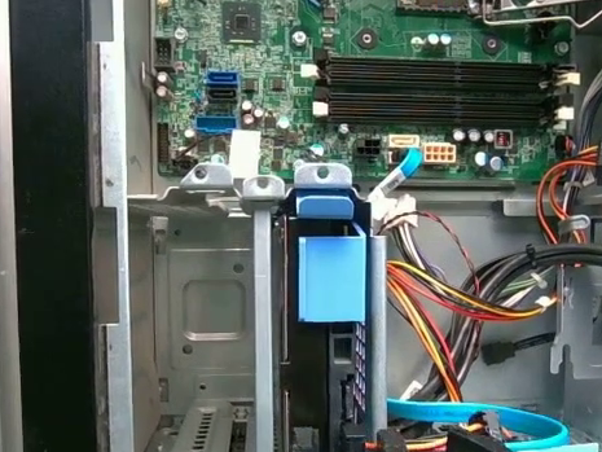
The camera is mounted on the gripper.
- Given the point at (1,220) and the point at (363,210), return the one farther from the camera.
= point at (1,220)
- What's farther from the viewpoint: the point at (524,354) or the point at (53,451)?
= point at (524,354)
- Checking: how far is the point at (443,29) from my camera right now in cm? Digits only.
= 30.1
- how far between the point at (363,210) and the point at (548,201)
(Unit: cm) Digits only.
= 19.8
